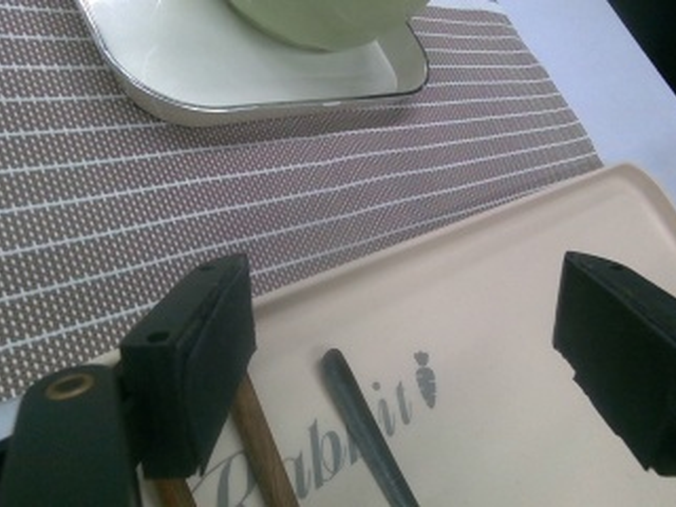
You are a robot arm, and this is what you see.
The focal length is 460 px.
camera to the spoon handle at pixel (362, 421) distance pls About 14.8 cm from the camera.
Distance, point (115, 74) to the chopstick at pixel (260, 448)? I'd say 13.5 cm.
Depth reading at the chopstick at pixel (260, 448)? The chopstick at pixel (260, 448) sits about 12.9 cm away.
Check whether the distance from the camera to point (271, 140) is below 10 cm. Reply YES or NO. NO
Depth to point (115, 74), please. 16.4 cm.
How far is point (453, 43) from me, looking through this camera? Roughly 28.5 cm.
